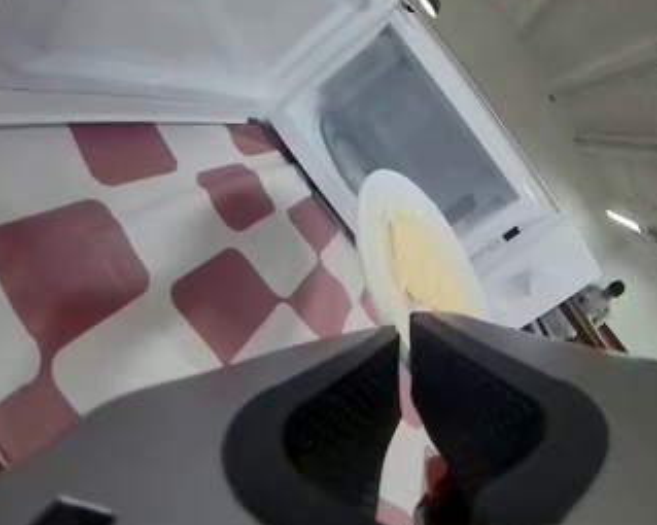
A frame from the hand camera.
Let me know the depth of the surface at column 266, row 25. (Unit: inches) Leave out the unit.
8.3
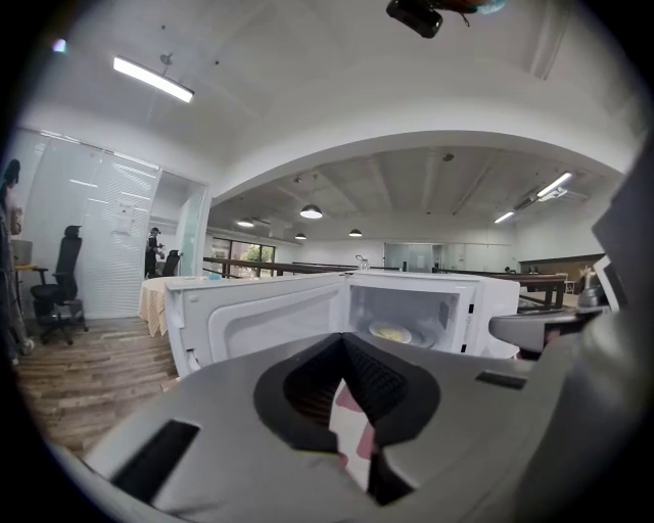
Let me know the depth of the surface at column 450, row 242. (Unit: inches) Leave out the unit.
146.2
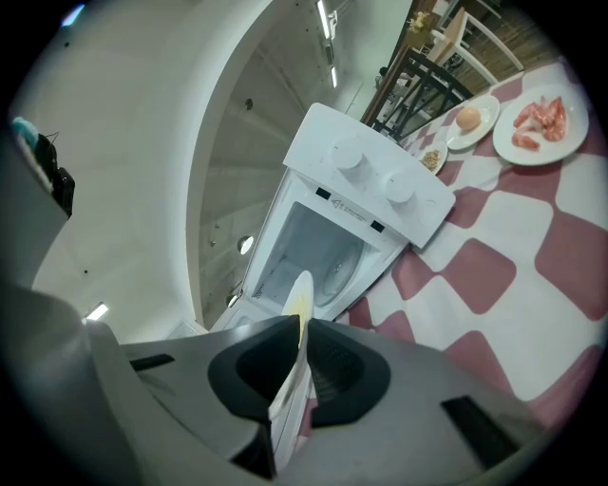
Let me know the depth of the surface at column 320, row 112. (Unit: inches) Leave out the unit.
5.4
